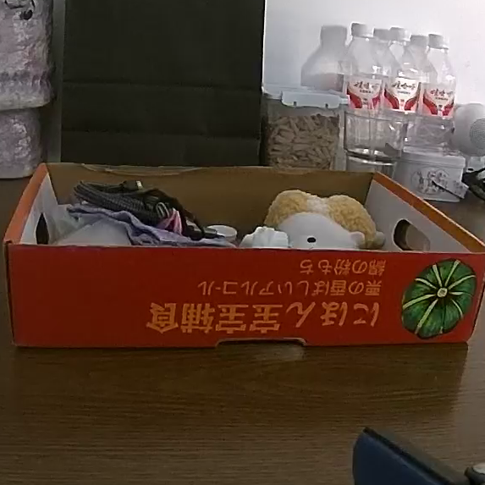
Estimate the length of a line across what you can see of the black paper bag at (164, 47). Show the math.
Actual size ≈ 25.3 cm
Opposite edges: (63, 44), (263, 51)
Size in the image = sqrt((263 - 63)^2 + (51 - 44)^2) = 200 px
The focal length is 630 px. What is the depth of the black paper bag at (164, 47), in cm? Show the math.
Depth = focal length * actual size / size in the image = 630 * 25.3 / 200 = 79.7 cm
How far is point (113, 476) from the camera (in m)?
0.30
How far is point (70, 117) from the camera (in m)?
0.80
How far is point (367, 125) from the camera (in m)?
0.84
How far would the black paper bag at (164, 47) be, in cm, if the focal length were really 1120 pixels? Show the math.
Depth = focal length * actual size / size in the image = 1120 * 25.3 / 200 = 141.7 cm
